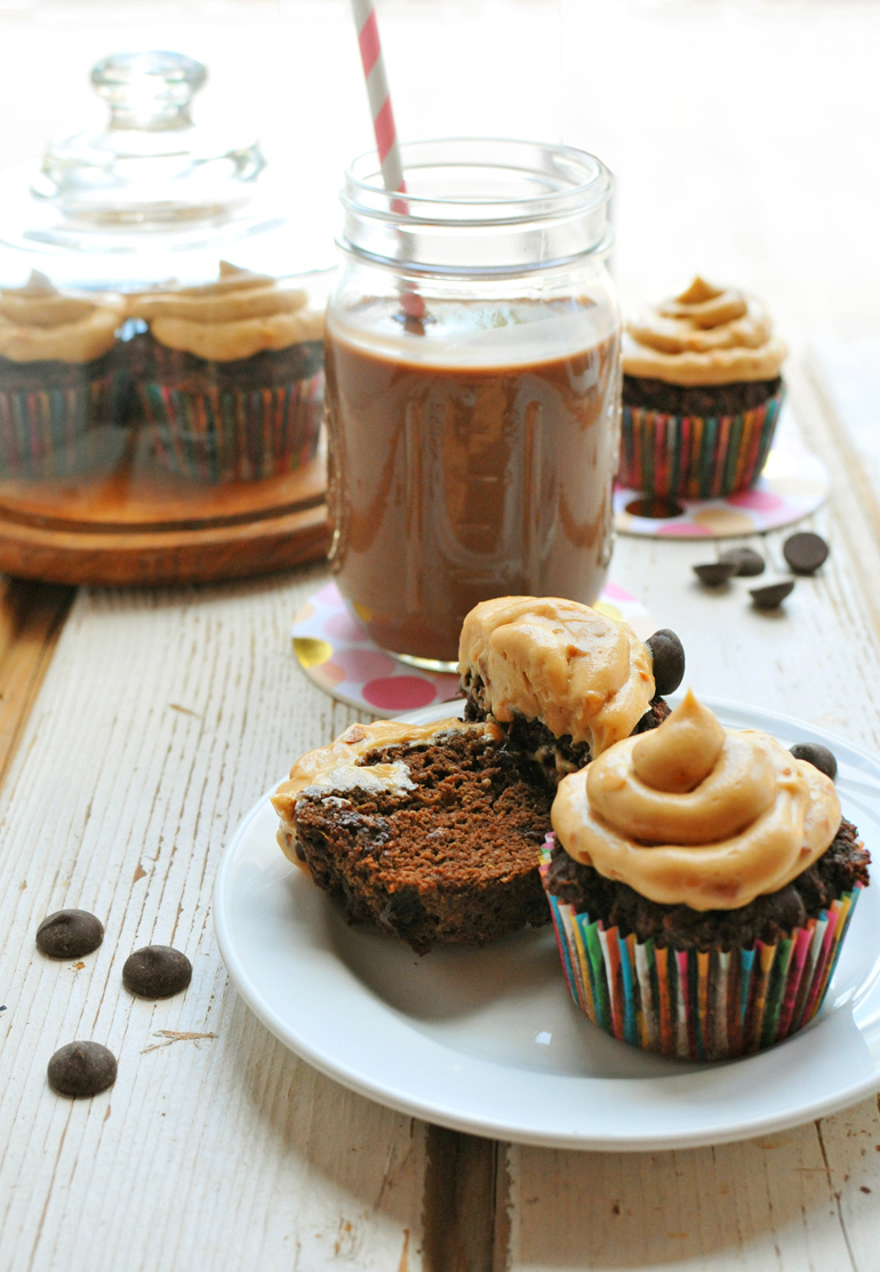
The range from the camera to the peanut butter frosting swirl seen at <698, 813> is 35.9 centimeters.
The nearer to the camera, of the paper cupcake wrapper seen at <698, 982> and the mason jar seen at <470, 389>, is the paper cupcake wrapper.
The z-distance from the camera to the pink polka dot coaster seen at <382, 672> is 51.3 centimeters.
